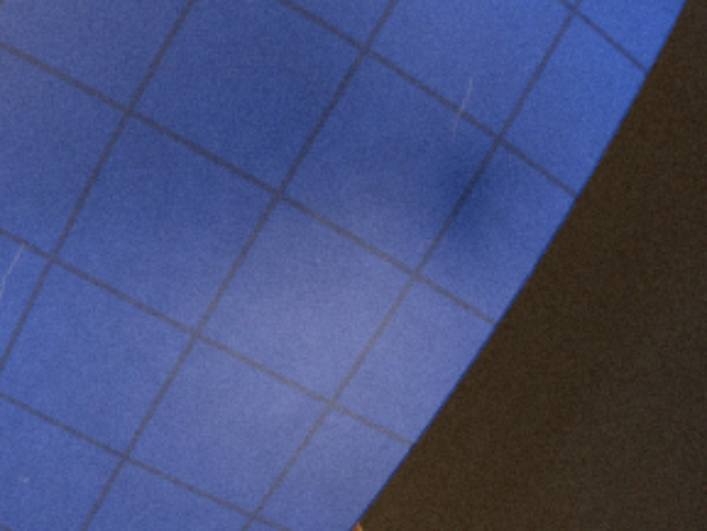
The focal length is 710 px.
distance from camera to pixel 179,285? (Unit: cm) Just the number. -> 15.2
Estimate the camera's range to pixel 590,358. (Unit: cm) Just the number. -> 38.2
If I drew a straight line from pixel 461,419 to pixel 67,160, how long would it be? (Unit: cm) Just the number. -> 37.5
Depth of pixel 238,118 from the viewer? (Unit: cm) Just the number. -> 14.6
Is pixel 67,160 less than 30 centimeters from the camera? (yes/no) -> Yes
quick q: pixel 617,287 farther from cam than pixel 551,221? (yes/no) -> Yes
